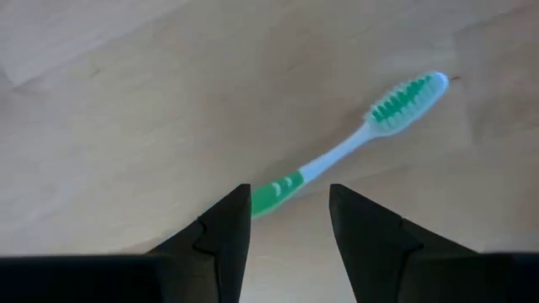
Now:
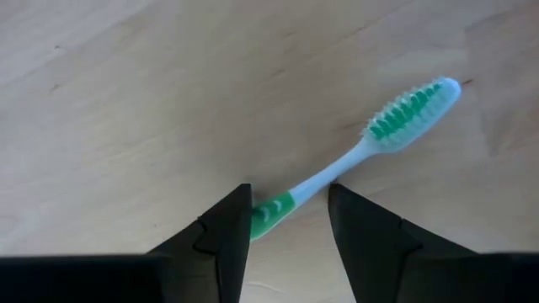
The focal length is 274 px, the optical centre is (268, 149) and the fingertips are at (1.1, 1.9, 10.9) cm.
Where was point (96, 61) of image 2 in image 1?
[133, 51]
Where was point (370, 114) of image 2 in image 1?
[371, 100]
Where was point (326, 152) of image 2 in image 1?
[333, 135]
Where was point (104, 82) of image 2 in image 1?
[140, 69]
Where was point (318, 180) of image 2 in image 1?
[326, 160]
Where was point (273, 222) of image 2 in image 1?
[282, 197]
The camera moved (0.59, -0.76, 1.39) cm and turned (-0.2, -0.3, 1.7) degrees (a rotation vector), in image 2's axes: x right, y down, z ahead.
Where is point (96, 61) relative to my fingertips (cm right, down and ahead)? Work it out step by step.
In image 1: (133, 51)
Lens distortion: small
With the camera's turn undone = (133, 51) rotated by (0.2, 0.3, -1.7) degrees = (132, 54)
Disparity in x = 132 - 96 = 36 px
Pixels from centre = 132 - 268 = -136 px
Depth = (focal length × move right - pixels from centre × move ahead) / disparity = (274 × 0.59 - (-136) × 1.39) / 36 = (161.66 - (-189.04)) / 36 = 350.7 / 36 = 9.7 cm
Right of the camera = (x - centre x) × depth / focal length = (96 - 268) × 9.7 / 274 = -6.1 cm
Down from the camera = (y - centre y) × depth / focal length = (61 - 149) × 9.7 / 274 = -3.1 cm
Offset = (right, down, depth) - fingertips = (-6.1, -3.1, 9.7) - (1.1, 1.9, 10.9) = (-7.2, -5.0, -1.2) cm
Between the fingers? no
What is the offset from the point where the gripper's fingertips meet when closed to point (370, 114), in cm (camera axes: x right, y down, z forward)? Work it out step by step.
In image 1: (371, 100)
Lens distortion: small, but the point shifts too little to triangulate reliably
Estimated depth ≈ 9.2 cm
Right of the camera = (x - centre x) × depth / focal length = (370 - 268) × 9.2 / 274 = 3.4 cm
Down from the camera = (y - centre y) × depth / focal length = (114 - 149) × 9.2 / 274 = -1.2 cm
Offset = (right, down, depth) - fingertips = (3.4, -1.2, 9.2) - (1.1, 1.9, 10.9) = (2.3, -3.1, -1.7) cm
Between the fingers? no
